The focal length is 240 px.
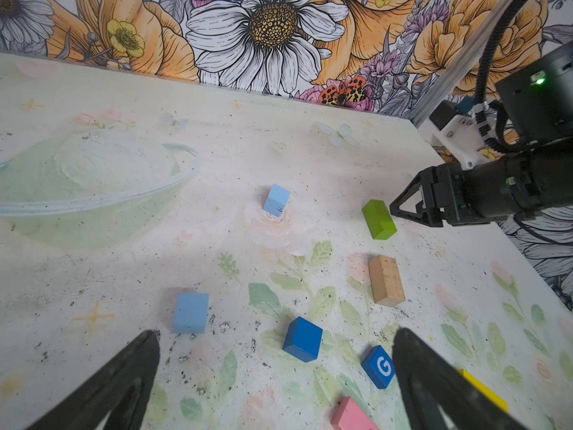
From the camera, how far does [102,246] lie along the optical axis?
0.267 metres

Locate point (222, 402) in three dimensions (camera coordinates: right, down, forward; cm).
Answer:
(-6.1, 16.5, 23.2)

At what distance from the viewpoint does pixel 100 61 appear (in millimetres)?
456

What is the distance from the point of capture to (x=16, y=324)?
209 mm

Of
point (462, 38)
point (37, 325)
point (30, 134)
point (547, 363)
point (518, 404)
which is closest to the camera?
point (37, 325)

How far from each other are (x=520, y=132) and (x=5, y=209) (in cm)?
52.1

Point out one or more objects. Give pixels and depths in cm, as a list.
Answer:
- dark blue cube [302,339]: 26.0 cm

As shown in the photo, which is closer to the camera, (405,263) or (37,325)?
(37,325)

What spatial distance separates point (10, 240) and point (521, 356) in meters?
0.686

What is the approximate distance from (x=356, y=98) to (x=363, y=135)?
155 millimetres

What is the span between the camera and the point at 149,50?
46.7 cm

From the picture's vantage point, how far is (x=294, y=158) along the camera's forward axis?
47.4cm

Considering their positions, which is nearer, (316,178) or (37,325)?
(37,325)

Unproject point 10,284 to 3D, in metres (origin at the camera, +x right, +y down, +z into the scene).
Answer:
(-0.262, 0.062, 0.221)

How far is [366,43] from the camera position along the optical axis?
589 millimetres

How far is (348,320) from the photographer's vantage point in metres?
0.325

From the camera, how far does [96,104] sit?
37.9 centimetres

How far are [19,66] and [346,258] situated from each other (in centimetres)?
59.7
